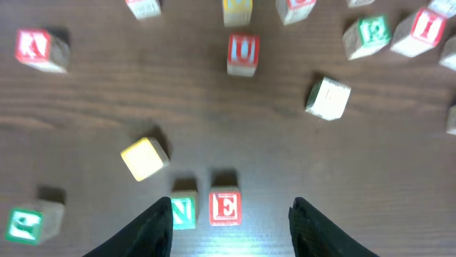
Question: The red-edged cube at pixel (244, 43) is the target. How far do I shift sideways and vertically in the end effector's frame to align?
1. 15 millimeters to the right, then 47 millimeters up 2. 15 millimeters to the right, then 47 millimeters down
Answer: 1. 15 millimeters to the right, then 47 millimeters up

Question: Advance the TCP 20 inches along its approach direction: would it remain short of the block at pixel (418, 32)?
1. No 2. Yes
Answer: 1. No

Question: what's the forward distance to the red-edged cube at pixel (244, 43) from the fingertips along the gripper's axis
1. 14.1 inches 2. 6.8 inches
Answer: 2. 6.8 inches

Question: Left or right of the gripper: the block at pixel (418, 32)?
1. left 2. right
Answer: 2. right

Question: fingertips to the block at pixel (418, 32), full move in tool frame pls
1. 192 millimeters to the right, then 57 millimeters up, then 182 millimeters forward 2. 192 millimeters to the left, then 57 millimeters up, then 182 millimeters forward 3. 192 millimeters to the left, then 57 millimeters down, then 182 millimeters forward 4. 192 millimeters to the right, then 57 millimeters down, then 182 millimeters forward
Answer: 1. 192 millimeters to the right, then 57 millimeters up, then 182 millimeters forward

